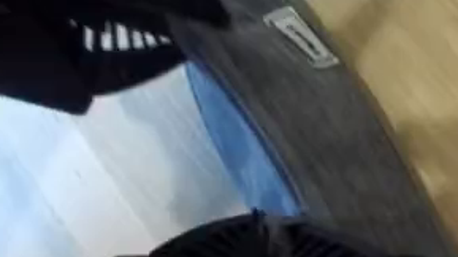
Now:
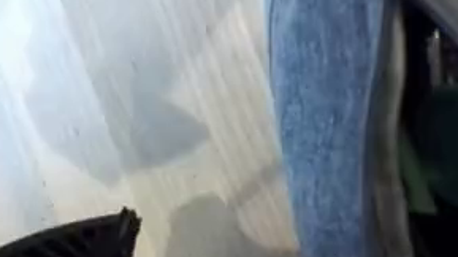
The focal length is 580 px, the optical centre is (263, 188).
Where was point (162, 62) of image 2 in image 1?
[132, 103]
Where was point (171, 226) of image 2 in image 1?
[170, 225]
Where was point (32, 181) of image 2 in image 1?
[53, 224]
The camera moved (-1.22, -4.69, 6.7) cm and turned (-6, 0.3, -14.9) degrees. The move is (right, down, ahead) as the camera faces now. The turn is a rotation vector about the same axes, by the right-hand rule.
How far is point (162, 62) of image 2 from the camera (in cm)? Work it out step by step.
Match in image 1: (132, 103)
Lens distortion: small
Without the rotation = (132, 103) rotated by (6, -0.3, 14.9) degrees = (161, 8)
Shift in y = 8 − 62 = -54 px
Pixels from centre = 8 − 188 = -180 px
Depth = (focal length × move down − pixels from centre × move ahead) / shift = (580 × (-4.69) − (-180) × 6.7) / (-54) = (-2720.2 − (-1206)) / (-54) = -1514.2 / (-54) = 28.0 cm
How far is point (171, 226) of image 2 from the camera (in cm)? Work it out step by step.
Match in image 1: (170, 225)
Lens distortion: small
Without the rotation = (170, 225) rotated by (6, -0.3, 14.9) degrees = (168, 139)
Shift in y = 139 − 226 = -87 px
Pixels from centre = 139 − 188 = -49 px
Depth = (focal length × move down − pixels from centre × move ahead) / shift = (580 × (-4.69) − (-49) × 6.7) / (-87) = (-2720.2 − (-328.3)) / (-87) = -2391.9 / (-87) = 27.5 cm
